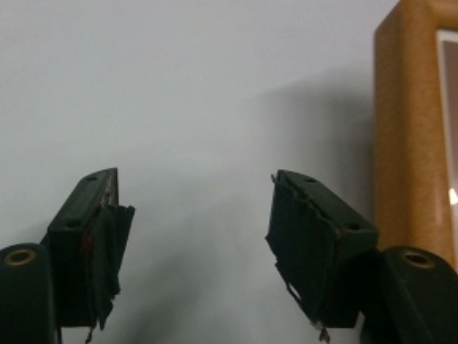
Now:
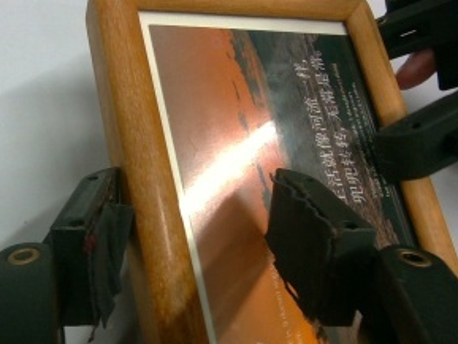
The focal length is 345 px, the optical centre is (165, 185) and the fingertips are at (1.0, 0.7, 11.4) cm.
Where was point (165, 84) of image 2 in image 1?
[453, 94]
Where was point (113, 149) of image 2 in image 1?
[384, 147]
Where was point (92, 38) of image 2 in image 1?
[381, 47]
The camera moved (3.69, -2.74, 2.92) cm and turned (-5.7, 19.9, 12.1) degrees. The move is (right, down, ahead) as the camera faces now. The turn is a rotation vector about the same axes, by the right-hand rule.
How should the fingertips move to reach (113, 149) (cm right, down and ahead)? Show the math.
Same point in image 1: (384, 147)
Lens distortion: small
Corrected for the turn = (384, 147) rotated by (5.7, -19.9, -12.1) degrees = (231, 91)
Parallax in x = 231 − 113 = 118 px
Pixels from centre = 231 − 165 = 66 px
Depth = (focal length × move right − pixels from centre × move ahead) ÷ parallax = (345 × 3.69 − 66 × 2.92) ÷ 118 = (1273.05 − 192.72) ÷ 118 = 1080.33 ÷ 118 = 9.2 cm
Right of the camera = (x − centre x) × depth ÷ focal length = (113 − 165) × 9.2 ÷ 345 = -1.4 cm
Down from the camera = (y − centre y) × depth ÷ focal length = (149 − 185) × 9.2 ÷ 345 = -1.0 cm
From the fingertips = (right, down, depth) − fingertips = (-1.4, -1.0, 9.2) − (1.0, 0.7, 11.4) = (-2.4, -1.7, -2.2) cm
Between the fingers? no
